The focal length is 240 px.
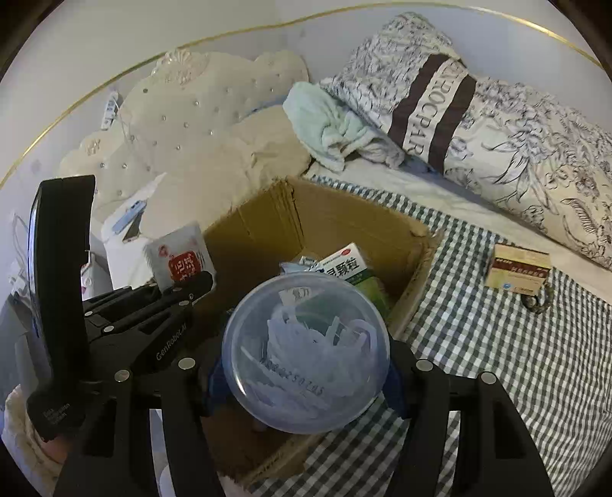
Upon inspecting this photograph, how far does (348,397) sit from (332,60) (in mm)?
1609

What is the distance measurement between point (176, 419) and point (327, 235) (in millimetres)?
312

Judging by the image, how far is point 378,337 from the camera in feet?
0.27

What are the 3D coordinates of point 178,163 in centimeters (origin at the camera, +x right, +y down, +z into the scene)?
(-34.5, -25.1, 53.7)

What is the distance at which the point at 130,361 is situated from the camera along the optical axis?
0.07 metres

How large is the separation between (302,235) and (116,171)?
37.73 inches

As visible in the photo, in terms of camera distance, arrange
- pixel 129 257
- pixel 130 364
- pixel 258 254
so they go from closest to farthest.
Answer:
1. pixel 130 364
2. pixel 258 254
3. pixel 129 257

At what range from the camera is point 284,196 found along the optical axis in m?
0.32

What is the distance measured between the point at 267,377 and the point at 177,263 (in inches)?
4.65

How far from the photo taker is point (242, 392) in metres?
0.07

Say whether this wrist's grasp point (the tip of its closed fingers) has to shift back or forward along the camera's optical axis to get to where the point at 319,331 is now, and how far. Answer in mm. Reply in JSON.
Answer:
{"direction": "back", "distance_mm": 45}

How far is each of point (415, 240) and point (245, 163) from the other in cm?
42.7

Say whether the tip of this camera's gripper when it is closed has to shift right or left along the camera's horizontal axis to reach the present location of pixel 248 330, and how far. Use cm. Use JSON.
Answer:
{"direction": "left", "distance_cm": 2.3}

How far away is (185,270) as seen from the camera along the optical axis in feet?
0.52

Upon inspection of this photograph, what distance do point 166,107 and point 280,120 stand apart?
0.69 meters

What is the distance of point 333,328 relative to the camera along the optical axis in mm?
84

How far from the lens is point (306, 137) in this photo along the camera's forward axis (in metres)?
0.55

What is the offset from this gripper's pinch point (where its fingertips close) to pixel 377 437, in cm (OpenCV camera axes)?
(8.1, 17.1, 7.4)

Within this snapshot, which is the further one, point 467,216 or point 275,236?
point 467,216

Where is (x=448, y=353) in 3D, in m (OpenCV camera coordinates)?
(0.183, 0.125, 0.246)

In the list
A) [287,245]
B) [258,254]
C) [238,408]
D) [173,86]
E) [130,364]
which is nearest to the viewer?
[130,364]

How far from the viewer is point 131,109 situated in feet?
2.24

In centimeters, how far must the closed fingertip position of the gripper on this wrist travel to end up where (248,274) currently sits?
23.0

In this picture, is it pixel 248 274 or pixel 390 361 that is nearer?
pixel 390 361

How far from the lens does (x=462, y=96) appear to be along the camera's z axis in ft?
1.01

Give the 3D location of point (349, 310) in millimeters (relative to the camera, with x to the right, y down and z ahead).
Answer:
(17, 21, 87)

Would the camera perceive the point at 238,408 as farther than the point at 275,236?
No
